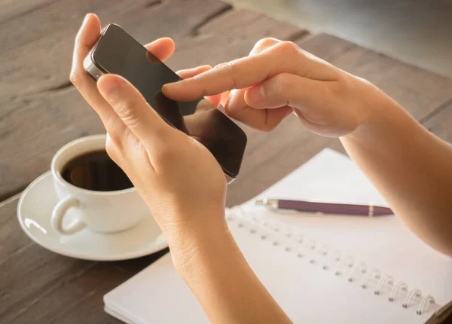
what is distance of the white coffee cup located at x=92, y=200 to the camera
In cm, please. approx. 70.3 centimetres
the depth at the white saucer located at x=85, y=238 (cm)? approx. 72.8 centimetres
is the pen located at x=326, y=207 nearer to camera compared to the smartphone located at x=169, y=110 no
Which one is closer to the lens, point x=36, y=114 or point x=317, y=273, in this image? point x=317, y=273
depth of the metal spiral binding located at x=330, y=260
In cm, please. approx. 72.0 centimetres
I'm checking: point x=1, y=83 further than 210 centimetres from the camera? no
